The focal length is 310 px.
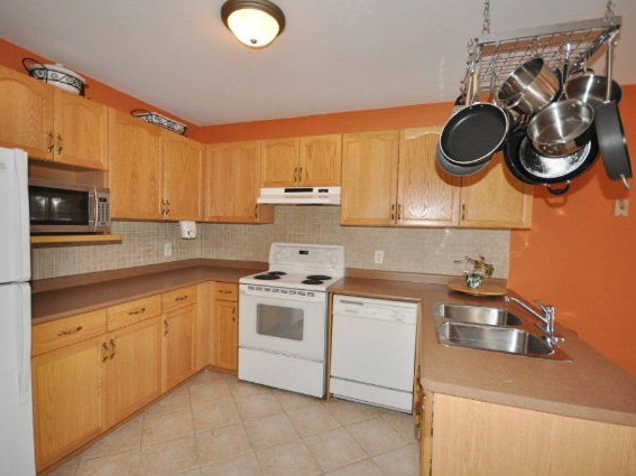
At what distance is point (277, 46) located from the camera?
1814 millimetres

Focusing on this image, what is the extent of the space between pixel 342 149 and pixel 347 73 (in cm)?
64

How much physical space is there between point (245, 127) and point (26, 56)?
170cm

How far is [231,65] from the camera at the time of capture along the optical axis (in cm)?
205

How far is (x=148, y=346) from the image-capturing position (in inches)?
85.8

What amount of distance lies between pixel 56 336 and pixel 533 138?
2521 mm

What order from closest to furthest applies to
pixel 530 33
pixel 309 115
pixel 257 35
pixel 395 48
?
pixel 530 33, pixel 257 35, pixel 395 48, pixel 309 115

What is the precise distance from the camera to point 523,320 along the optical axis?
177cm

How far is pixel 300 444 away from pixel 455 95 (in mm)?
2801

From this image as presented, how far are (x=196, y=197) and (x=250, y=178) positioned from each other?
1.89 ft

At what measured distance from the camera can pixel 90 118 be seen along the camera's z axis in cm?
196

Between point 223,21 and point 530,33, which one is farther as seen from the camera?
point 223,21

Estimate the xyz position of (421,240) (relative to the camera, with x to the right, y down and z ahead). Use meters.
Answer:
(0.91, 0.02, 2.76)

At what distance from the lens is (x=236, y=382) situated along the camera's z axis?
267cm

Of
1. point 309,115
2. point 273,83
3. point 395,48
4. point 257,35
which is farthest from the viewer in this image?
point 309,115

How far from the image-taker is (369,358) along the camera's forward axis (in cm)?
233

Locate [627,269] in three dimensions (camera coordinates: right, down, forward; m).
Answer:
(2.22, 0.23, 2.27)

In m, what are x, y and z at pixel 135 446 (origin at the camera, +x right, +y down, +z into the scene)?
(-1.14, 1.30, 1.87)

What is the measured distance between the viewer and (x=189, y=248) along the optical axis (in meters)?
3.32

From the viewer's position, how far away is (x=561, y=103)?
49.7 inches

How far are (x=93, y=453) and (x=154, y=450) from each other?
34 cm

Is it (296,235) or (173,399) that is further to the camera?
(296,235)

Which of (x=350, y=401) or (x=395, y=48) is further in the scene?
(x=350, y=401)
